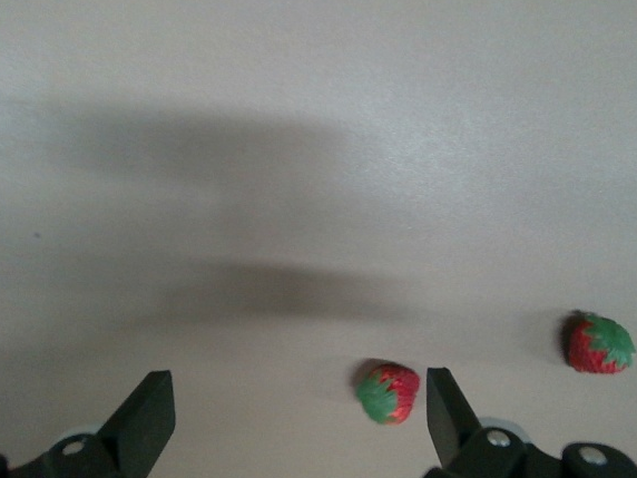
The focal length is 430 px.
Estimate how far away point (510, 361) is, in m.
0.26
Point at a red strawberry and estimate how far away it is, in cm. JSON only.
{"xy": [601, 348], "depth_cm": 23.4}
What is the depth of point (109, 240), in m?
0.24
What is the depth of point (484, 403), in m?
0.26
